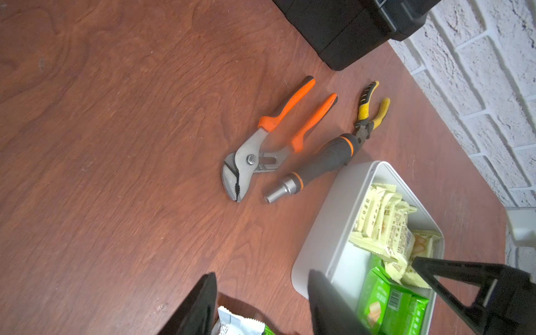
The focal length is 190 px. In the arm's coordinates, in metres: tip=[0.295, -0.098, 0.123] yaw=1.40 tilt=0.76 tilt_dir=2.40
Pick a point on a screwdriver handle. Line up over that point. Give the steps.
Screwdriver handle: at (339, 149)
Going straight down, the gripper lands at: (215, 237)
Offset right in the picture ≈ 0.147 m
Offset up in the picture ≈ 0.096 m
Picture right, in the arm's axes = (cos(yaw), sin(yaw)) = (cos(1.40), sin(1.40)) = (0.170, 0.985)
Picture up, in the arm's axes = (-sin(yaw), cos(yaw)) = (-0.985, 0.170)
Move = offset right * picture right + offset up * picture up = 0.147 * (0.170, 0.985) + 0.096 * (-0.985, 0.170) = (-0.070, 0.161) m
Goal = tip + move = (0.295, -0.098) + (-0.070, 0.161) = (0.225, 0.063) m
Length of the move = sqrt((-0.070)^2 + 0.161^2) = 0.176 m
Lined up to begin with (within 0.02 m)? 0.176 >= 0.02, so no
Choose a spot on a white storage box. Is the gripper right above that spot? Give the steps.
White storage box: at (328, 254)
Going straight down, the gripper lands at: (215, 237)
Offset right in the picture ≈ 0.111 m
Offset up in the picture ≈ -0.017 m
Picture right, in the arm's axes = (cos(yaw), sin(yaw)) = (cos(1.40), sin(1.40)) = (0.170, 0.985)
Picture up, in the arm's axes = (-sin(yaw), cos(yaw)) = (-0.985, 0.170)
Move = offset right * picture right + offset up * picture up = 0.111 * (0.170, 0.985) + (-0.017) * (-0.985, 0.170) = (0.036, 0.106) m
Goal = tip + move = (0.295, -0.098) + (0.036, 0.106) = (0.331, 0.008) m
Length of the move = sqrt(0.036^2 + 0.106^2) = 0.112 m
Lined up (within 0.02 m)? 0.112 >= 0.02, so no
